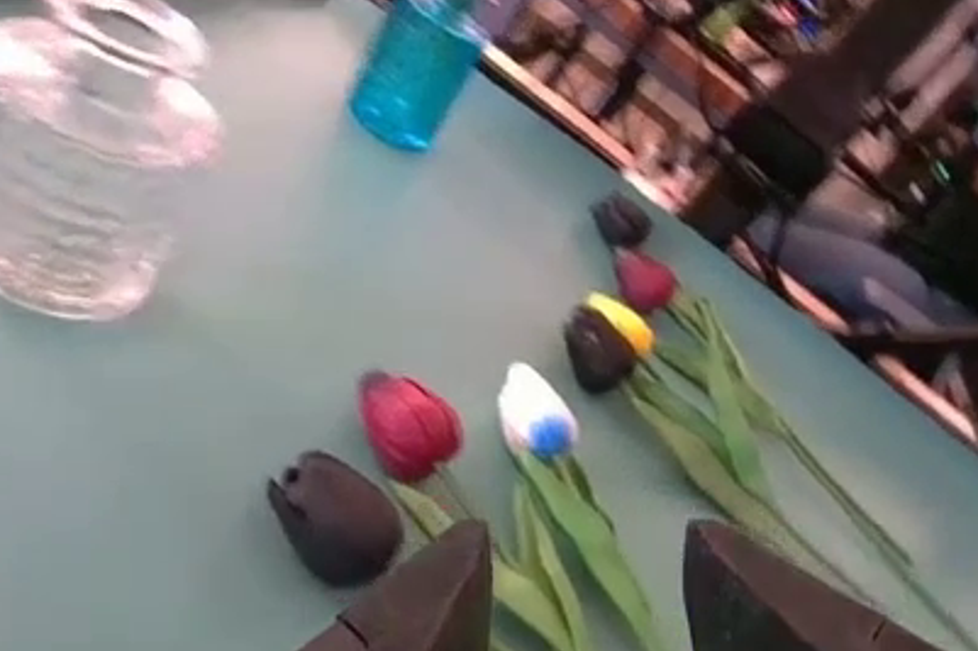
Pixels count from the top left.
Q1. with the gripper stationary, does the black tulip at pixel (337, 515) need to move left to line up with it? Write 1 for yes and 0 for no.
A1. 0

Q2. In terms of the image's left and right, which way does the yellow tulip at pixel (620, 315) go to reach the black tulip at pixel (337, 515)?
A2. left

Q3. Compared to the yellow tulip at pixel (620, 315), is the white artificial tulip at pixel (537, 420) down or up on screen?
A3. down

